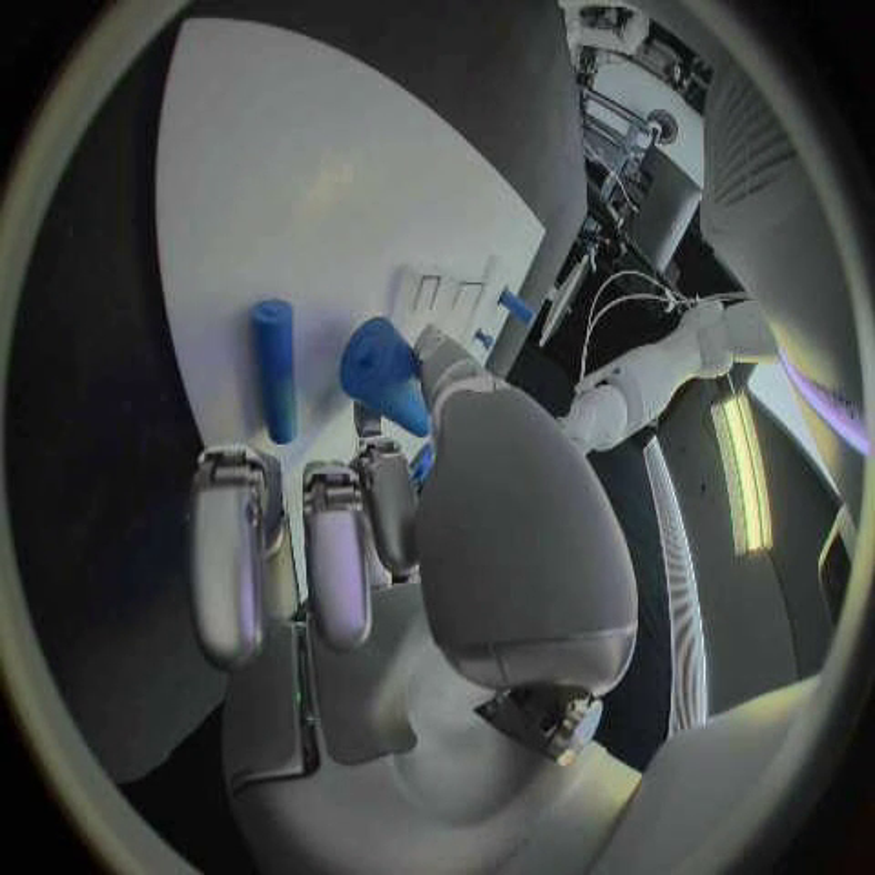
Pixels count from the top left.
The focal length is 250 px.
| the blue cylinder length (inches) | 1.9 |
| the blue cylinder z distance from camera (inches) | 2.9 |
